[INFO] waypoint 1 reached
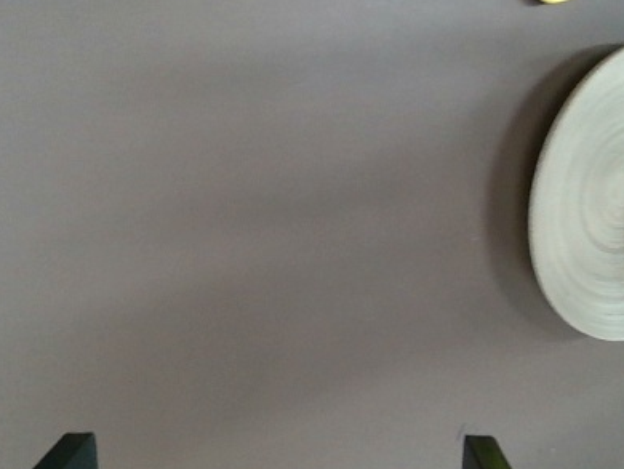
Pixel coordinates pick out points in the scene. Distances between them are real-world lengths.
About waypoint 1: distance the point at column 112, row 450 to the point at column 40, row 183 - 21 centimetres
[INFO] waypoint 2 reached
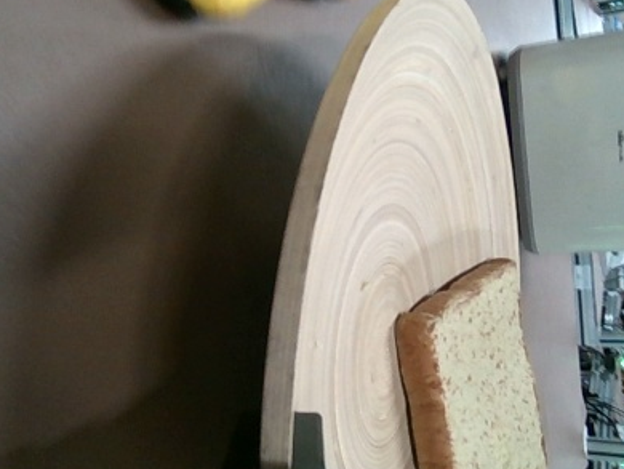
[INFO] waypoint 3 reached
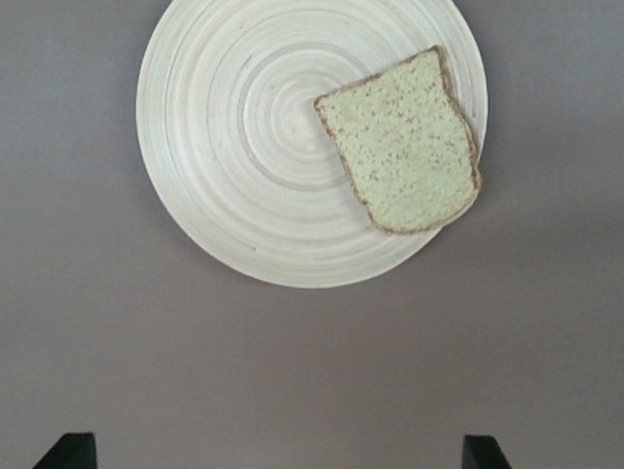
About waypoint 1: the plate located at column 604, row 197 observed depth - 61 centimetres
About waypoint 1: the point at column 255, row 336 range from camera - 51 centimetres
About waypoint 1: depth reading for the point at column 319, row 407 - 55 centimetres
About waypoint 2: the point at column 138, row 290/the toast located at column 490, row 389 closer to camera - the point at column 138, row 290
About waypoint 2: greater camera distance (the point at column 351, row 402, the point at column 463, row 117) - the point at column 463, row 117
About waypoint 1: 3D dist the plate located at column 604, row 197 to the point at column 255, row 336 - 37 centimetres
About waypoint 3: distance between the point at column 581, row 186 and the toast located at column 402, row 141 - 19 centimetres
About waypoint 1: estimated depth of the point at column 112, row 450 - 48 centimetres
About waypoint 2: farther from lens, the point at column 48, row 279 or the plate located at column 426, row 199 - the plate located at column 426, row 199
